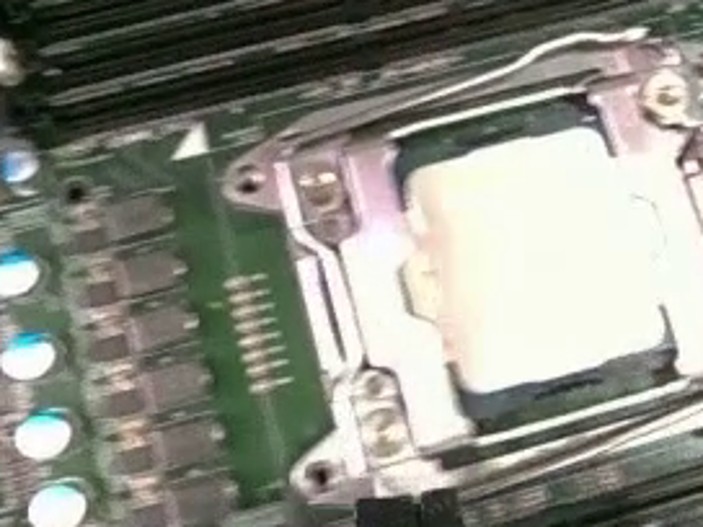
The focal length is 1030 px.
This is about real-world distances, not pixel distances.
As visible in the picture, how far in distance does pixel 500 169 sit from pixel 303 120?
0.039 metres

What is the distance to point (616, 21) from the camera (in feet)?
0.661

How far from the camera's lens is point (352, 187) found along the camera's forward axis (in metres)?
0.191

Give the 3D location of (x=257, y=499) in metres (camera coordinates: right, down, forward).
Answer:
(-0.017, 0.042, 0.189)

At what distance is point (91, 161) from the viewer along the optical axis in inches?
7.68

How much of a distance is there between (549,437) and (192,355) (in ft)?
0.216

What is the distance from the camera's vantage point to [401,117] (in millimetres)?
195

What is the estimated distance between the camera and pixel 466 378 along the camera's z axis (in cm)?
18.6

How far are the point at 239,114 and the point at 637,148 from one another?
76 mm

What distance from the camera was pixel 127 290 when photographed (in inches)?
7.35

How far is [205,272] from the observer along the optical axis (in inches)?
7.62

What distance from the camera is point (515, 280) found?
18.7cm

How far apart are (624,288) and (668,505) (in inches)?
1.55

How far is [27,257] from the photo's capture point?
0.189 m

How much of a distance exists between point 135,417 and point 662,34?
0.126 meters

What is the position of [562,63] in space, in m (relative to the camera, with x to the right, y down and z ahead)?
(0.041, -0.039, 0.198)

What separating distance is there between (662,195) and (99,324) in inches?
4.23

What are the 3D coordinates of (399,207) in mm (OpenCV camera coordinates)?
(9, -10, 190)
